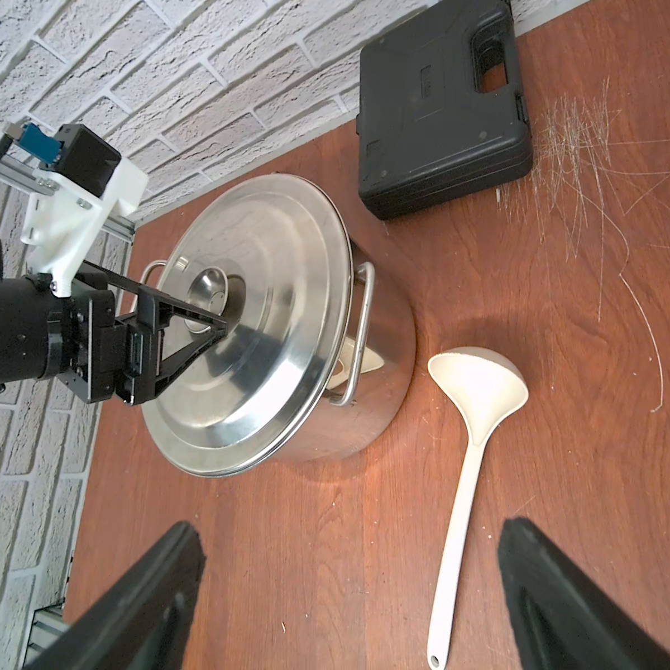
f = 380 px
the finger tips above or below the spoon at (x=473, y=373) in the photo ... Below.
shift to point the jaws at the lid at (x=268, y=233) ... Left by 7.8 cm, then up by 1.0 cm.
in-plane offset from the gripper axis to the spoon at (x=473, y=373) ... Right by 10.5 cm, then down by 9.5 cm.
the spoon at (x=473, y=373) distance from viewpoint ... 33.6 cm.
